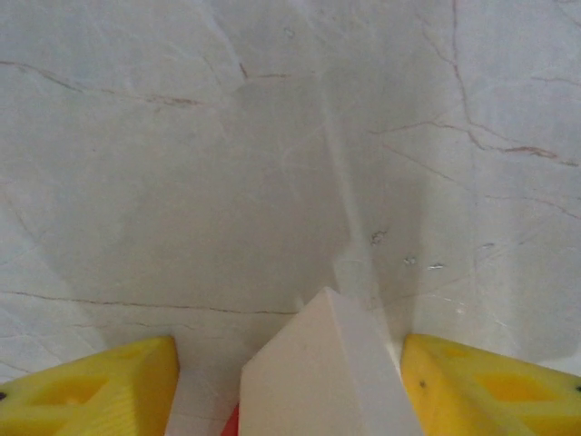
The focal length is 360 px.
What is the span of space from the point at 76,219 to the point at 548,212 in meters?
0.104

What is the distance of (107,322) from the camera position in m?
0.089

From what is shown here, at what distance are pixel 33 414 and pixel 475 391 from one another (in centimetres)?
7.5

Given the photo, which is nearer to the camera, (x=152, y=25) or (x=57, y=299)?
(x=152, y=25)

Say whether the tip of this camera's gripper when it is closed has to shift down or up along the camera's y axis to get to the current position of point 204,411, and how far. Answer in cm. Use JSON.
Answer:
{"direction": "down", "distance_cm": 1.9}

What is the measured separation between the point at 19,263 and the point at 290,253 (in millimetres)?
64

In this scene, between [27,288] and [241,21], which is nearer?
[241,21]

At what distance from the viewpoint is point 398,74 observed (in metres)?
0.067

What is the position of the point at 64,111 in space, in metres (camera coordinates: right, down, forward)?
(-0.044, -0.021, 0.070)

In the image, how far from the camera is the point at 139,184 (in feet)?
0.248

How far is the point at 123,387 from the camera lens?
6.6 centimetres

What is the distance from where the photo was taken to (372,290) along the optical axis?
0.085 m

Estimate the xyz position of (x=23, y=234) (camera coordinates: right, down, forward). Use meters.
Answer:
(-0.059, 0.004, 0.080)

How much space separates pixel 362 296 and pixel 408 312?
1.3 cm

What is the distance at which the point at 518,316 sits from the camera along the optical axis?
0.088 metres

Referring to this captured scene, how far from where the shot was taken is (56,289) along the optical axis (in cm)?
8.5

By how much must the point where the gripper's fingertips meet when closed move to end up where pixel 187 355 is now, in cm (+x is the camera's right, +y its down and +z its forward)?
(-2.6, 0.1, 0.0)

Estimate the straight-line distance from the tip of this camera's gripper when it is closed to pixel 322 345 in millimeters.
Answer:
22

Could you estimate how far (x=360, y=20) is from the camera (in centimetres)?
6.4

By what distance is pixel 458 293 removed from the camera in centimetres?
8.6

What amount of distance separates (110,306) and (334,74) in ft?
0.244

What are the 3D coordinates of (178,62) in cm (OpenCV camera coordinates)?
(-2.0, -2.9, 6.6)

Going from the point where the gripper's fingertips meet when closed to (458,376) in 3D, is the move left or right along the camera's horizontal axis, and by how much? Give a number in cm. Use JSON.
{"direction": "right", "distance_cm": 3.2}
